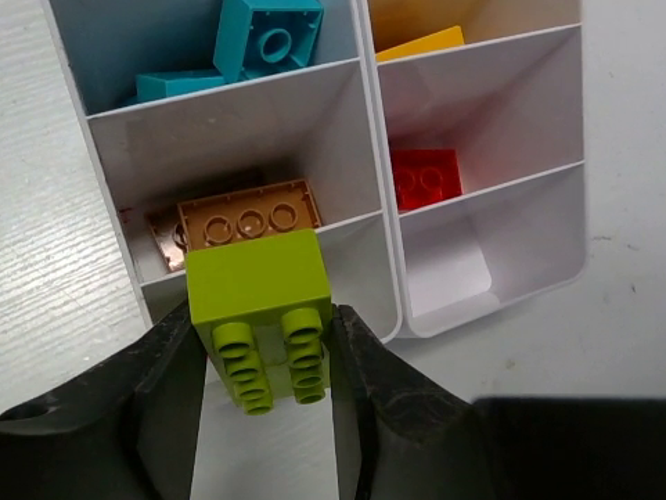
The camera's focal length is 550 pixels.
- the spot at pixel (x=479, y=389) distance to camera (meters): 0.30
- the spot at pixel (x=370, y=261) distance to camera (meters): 0.23
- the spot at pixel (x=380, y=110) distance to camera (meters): 0.19
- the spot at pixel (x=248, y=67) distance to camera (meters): 0.20
